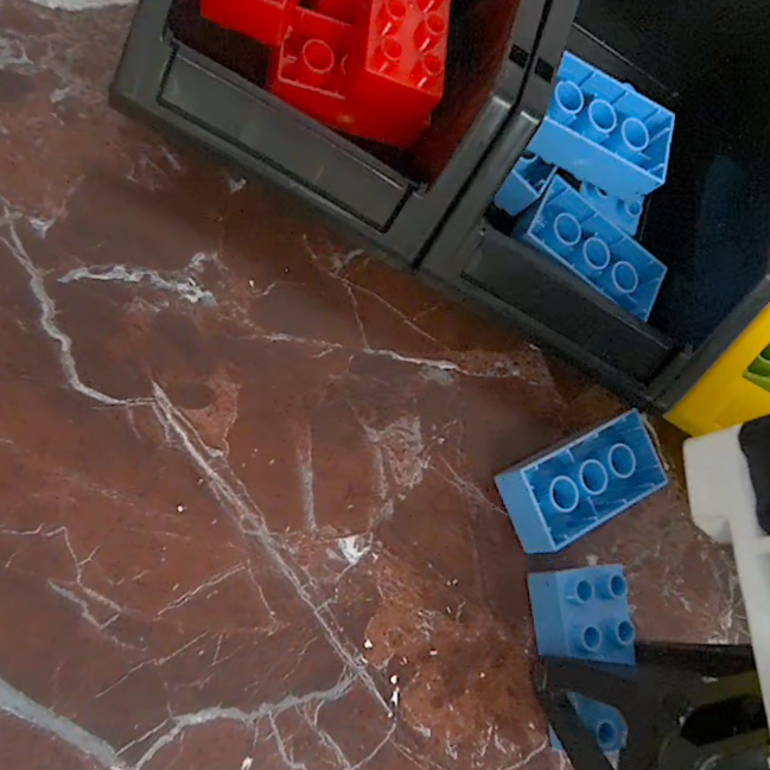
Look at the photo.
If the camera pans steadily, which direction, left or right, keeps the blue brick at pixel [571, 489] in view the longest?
right
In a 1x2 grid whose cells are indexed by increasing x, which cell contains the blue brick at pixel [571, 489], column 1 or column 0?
column 1
